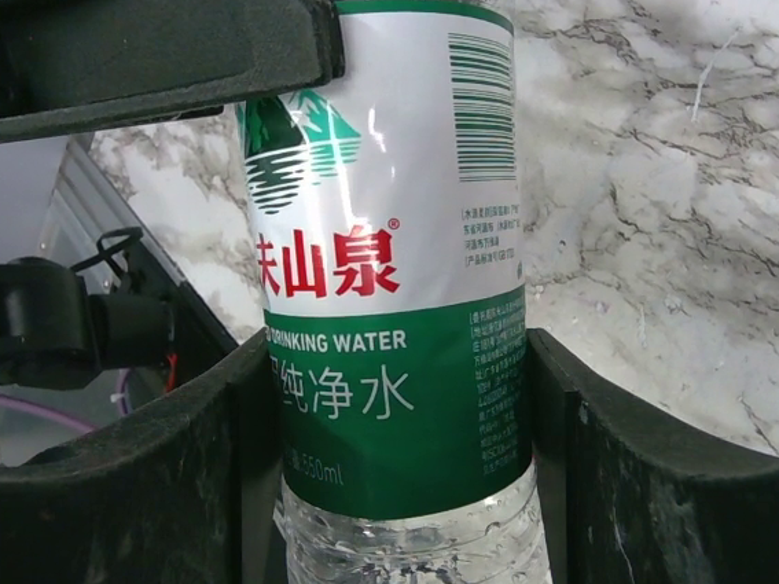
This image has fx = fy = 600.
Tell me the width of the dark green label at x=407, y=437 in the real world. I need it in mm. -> The true width of the dark green label at x=407, y=437 is 47 mm.
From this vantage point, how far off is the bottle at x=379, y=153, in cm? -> The camera is separated from the bottle at x=379, y=153 by 10.1 cm.
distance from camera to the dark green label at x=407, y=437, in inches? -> The camera sees the dark green label at x=407, y=437 at a depth of 4.2 in.
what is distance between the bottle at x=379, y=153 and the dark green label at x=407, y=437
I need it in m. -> The straight-line distance between the bottle at x=379, y=153 and the dark green label at x=407, y=437 is 0.050 m.
